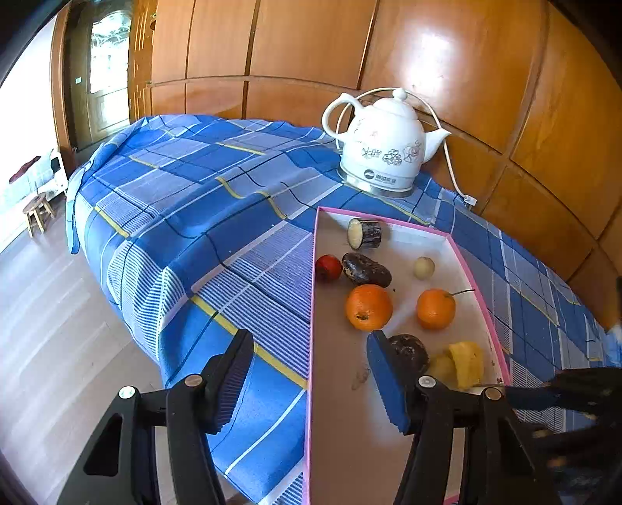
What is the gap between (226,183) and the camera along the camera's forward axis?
32.4 centimetres

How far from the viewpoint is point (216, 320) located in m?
0.188

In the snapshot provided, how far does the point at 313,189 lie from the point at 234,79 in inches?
24.42

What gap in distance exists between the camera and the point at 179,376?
166 millimetres

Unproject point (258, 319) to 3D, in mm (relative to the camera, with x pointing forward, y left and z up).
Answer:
(196, 43, -41)

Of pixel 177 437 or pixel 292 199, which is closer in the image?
pixel 177 437

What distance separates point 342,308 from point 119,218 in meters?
0.331

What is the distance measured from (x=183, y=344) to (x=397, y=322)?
19.6 centimetres

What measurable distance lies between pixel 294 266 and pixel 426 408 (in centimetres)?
19.7

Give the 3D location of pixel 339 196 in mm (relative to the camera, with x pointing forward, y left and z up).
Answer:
(363, -48, 117)

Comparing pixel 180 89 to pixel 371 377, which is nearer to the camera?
pixel 371 377

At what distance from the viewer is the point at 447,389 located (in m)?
0.070

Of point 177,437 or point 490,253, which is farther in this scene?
point 490,253

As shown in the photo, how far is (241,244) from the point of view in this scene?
0.253m

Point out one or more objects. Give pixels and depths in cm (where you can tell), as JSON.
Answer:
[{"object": "white ceramic electric kettle", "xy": [383, 150], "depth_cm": 34.0}, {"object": "small red fruit", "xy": [327, 267], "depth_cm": 22.0}, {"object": "small pale fruit", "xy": [424, 268], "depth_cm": 24.7}, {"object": "small wooden stool", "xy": [33, 209]}, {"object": "pink-rimmed tray", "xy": [317, 295]}]

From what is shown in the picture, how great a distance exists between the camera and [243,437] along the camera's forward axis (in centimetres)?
14.3

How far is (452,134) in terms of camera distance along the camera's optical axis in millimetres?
409

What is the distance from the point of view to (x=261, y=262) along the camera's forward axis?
0.242 metres
